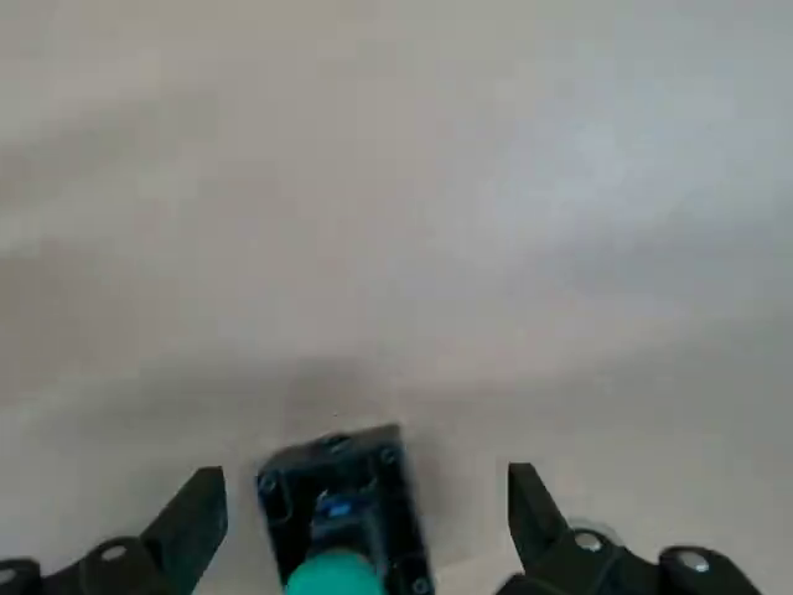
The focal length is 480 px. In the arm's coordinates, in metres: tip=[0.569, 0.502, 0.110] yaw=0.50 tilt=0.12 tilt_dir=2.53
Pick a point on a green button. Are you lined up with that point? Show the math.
Green button: at (332, 572)
Going straight down, the gripper lands at: (392, 400)
Offset right in the picture ≈ -0.020 m
Offset up in the picture ≈ -0.056 m
Picture right, in the arm's axes = (cos(yaw), sin(yaw)) = (cos(0.50), sin(0.50)) = (0.878, 0.479)
Picture up, in the arm's axes = (-sin(yaw), cos(yaw)) = (-0.479, 0.878)
Move = offset right × picture right + offset up × picture up = -0.020 × (0.878, 0.479) + (-0.056) × (-0.479, 0.878) = (0.009, -0.059) m
Target = tip + move = (0.569, 0.502) + (0.009, -0.059) = (0.578, 0.443) m
Distance to move = √(0.009² + (-0.059)²) = 0.060 m
Lined up (within 0.02 m)? 0.060 ≥ 0.02, so no
